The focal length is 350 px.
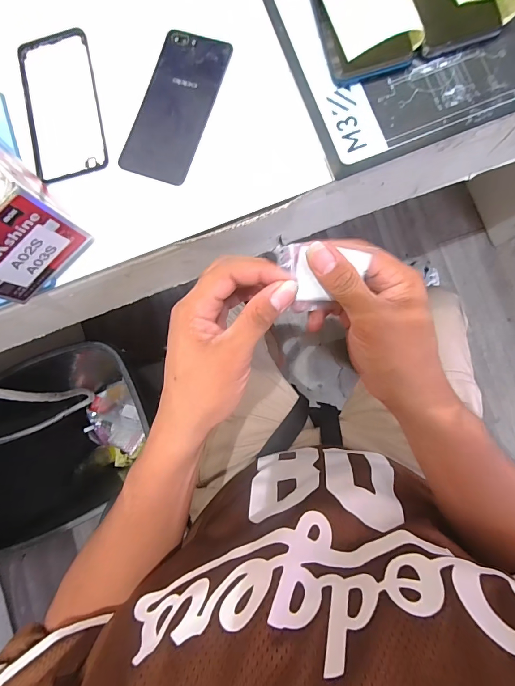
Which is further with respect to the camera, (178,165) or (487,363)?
(487,363)

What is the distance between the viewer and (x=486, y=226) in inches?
40.26

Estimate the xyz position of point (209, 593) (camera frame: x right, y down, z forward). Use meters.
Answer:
(-0.029, 0.152, 0.212)

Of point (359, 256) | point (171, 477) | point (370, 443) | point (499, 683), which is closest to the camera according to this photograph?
point (499, 683)

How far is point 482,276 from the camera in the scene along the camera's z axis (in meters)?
1.046

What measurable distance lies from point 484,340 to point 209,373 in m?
1.053

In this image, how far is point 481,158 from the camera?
384 mm

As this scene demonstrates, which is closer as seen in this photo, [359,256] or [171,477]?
[359,256]

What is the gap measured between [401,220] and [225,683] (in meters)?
1.121

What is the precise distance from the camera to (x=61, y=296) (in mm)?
362

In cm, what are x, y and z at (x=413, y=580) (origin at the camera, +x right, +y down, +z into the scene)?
(9.2, 14.0, 20.6)

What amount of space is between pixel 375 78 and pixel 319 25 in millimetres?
74

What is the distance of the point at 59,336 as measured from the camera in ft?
3.475

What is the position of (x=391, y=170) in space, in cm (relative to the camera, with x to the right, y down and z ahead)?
(13.3, -17.1, 34.7)

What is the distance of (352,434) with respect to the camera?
50.4 cm

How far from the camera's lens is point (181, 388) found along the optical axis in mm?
243

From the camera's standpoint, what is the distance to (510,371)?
1.028 metres

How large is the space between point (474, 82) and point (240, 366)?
0.332 meters

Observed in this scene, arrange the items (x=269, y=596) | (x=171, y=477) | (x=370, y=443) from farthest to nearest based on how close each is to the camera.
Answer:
(x=370, y=443)
(x=171, y=477)
(x=269, y=596)

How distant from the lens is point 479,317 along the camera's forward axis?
3.376 ft

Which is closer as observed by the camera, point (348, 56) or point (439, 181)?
point (348, 56)

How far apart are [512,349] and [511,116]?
918mm

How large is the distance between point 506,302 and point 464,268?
0.163m
